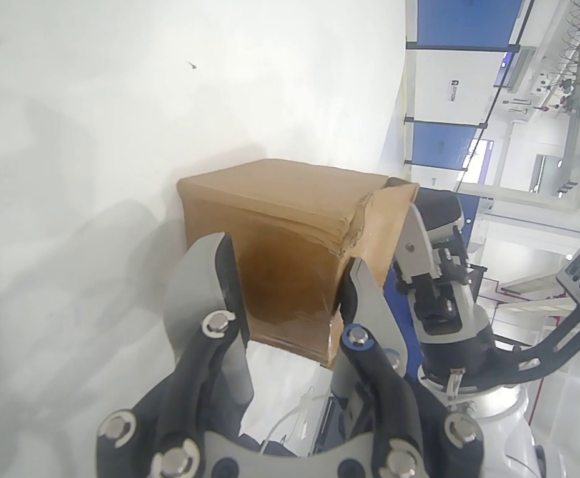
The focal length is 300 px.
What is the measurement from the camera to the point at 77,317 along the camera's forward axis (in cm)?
10.5

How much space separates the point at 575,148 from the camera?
4803mm

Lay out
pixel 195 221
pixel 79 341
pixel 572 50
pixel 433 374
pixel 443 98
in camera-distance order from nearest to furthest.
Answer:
1. pixel 79 341
2. pixel 195 221
3. pixel 433 374
4. pixel 443 98
5. pixel 572 50

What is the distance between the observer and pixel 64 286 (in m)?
0.100

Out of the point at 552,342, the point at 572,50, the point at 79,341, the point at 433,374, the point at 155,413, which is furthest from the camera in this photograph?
the point at 572,50

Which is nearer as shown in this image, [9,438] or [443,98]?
[9,438]

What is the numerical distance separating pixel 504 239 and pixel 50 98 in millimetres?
6525

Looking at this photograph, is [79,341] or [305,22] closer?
[79,341]

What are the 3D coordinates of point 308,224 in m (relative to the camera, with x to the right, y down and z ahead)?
(0.007, -0.005, 0.112)

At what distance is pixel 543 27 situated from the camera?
4.475 metres

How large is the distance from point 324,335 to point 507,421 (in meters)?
0.182

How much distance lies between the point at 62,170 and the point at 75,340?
0.061m

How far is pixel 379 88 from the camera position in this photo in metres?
0.439

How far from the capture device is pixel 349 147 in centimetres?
37.4

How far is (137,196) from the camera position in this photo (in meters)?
0.120

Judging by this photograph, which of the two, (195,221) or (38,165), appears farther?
(195,221)

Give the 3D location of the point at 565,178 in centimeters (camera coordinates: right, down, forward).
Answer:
(484.0, -107.9, 509.1)

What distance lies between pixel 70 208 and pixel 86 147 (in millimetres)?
20

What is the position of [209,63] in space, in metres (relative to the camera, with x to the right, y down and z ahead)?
(-0.037, -0.079, 0.141)

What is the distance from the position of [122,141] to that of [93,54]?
0.027 m

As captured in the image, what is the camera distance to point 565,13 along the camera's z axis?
418.0 cm

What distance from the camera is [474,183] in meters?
5.825

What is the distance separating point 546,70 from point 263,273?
7068 mm
